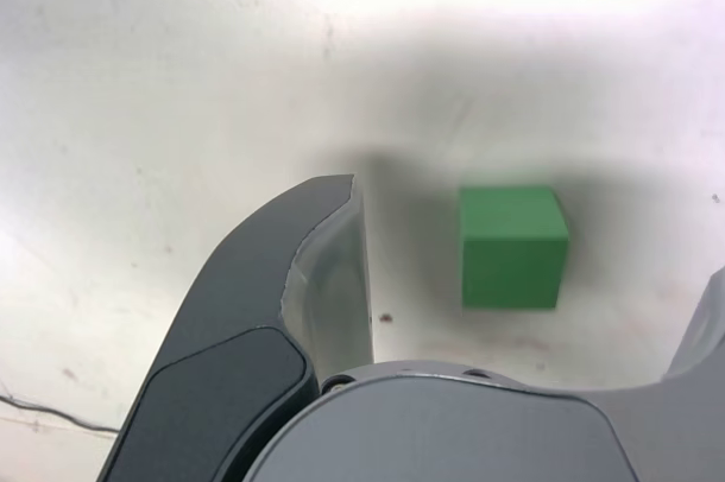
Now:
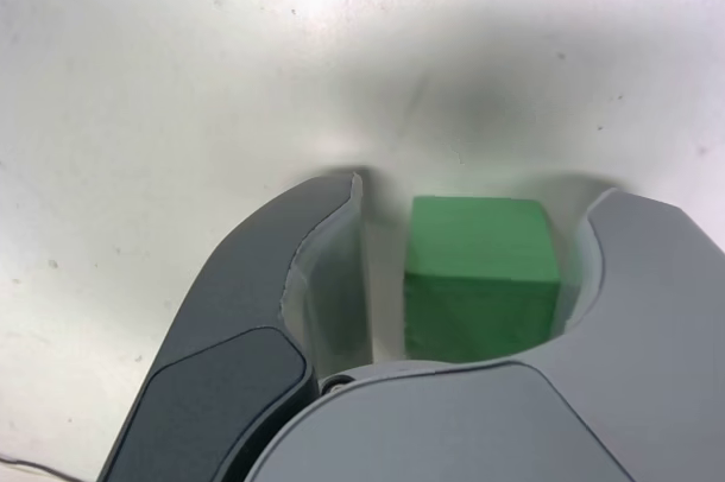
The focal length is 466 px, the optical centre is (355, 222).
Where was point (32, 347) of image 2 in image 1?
[136, 321]
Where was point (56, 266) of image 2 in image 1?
[170, 251]
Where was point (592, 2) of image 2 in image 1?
[582, 56]
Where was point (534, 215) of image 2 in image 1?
[545, 198]
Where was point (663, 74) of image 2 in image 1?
[630, 100]
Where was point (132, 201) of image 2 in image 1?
[242, 197]
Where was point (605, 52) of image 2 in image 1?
[591, 87]
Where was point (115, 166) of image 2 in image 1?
[232, 172]
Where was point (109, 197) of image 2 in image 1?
[224, 195]
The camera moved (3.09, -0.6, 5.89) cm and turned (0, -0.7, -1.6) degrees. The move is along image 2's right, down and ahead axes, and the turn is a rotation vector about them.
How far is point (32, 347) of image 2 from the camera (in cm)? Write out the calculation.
In image 1: (136, 321)
Lens distortion: small
Corrected for the turn = (136, 321) rotated by (0, 0.7, 1.6) degrees = (140, 314)
Shift in x = 140 - 32 = 108 px
Pixels from centre = 140 - 355 = -215 px
Depth = (focal length · move right - pixels from centre · move ahead) / shift = (466 · 3.09 - (-215) · 5.89) / 108 = (1439.94 - (-1266.35)) / 108 = 2706.29 / 108 = 25.1 cm
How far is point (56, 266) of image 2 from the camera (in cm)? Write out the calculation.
In image 1: (170, 251)
Lens distortion: small
Corrected for the turn = (170, 251) rotated by (0, 0.7, 1.6) degrees = (176, 246)
Shift in x = 176 - 56 = 120 px
Pixels from centre = 176 - 355 = -179 px
Depth = (focal length · move right - pixels from centre · move ahead) / shift = (466 · 3.09 - (-179) · 5.89) / 120 = (1439.94 - (-1054.31)) / 120 = 2494.25 / 120 = 20.8 cm
